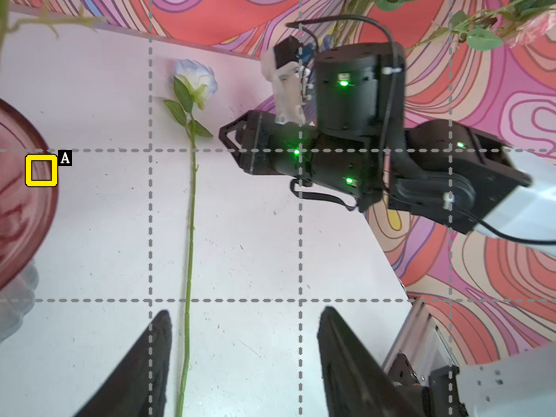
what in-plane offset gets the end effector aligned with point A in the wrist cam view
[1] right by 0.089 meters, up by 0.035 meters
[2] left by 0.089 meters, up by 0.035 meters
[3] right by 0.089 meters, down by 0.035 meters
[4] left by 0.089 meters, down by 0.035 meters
[2] left by 0.089 meters, up by 0.035 meters
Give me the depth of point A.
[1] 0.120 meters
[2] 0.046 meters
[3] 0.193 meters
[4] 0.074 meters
[1] 0.120 meters
